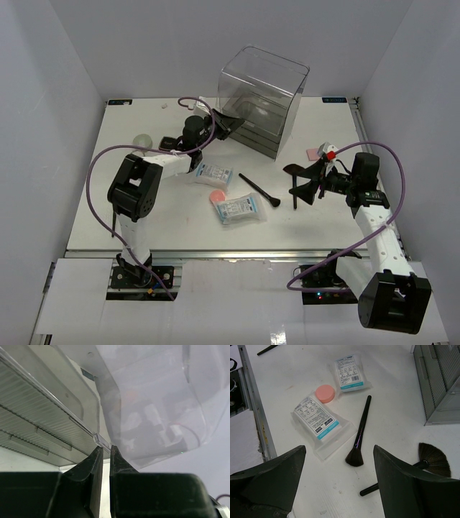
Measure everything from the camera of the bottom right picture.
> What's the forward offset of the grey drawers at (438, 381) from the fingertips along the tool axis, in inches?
6 in.
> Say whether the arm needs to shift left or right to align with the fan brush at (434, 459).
Right.
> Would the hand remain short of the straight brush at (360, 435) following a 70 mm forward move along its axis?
Yep.
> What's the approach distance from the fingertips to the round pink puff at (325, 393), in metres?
0.25 m.
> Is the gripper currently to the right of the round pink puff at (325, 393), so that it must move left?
Yep.
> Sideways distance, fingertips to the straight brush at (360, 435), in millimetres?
Right by 41 mm.
